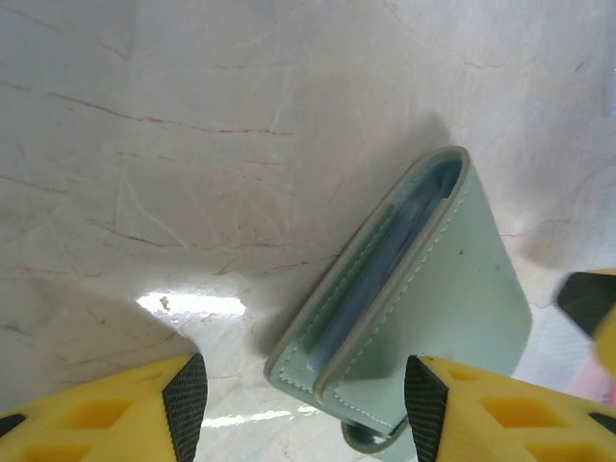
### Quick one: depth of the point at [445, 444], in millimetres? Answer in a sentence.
Seen from the camera, the point at [445, 444] lies at a depth of 69 millimetres.

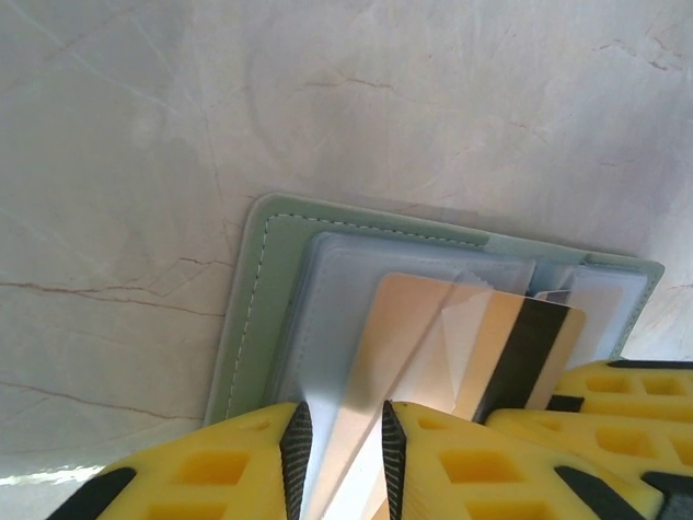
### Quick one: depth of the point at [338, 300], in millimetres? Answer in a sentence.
Seen from the camera, the point at [338, 300] lies at a depth of 88 millimetres.

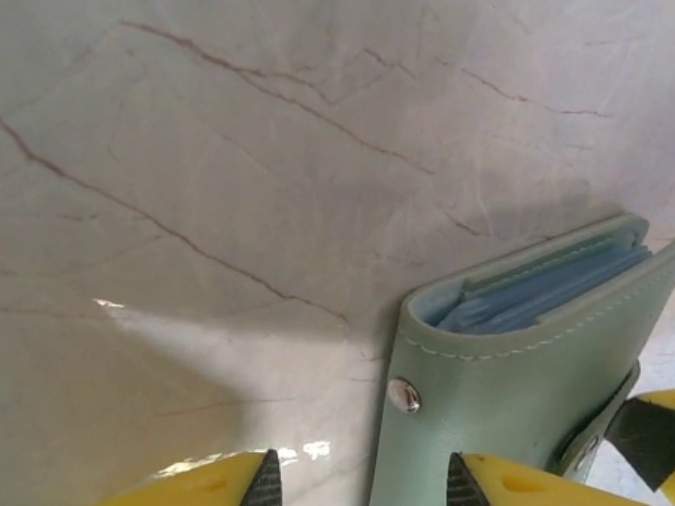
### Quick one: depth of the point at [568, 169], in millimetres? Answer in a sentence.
Seen from the camera, the point at [568, 169] lies at a depth of 110 millimetres.

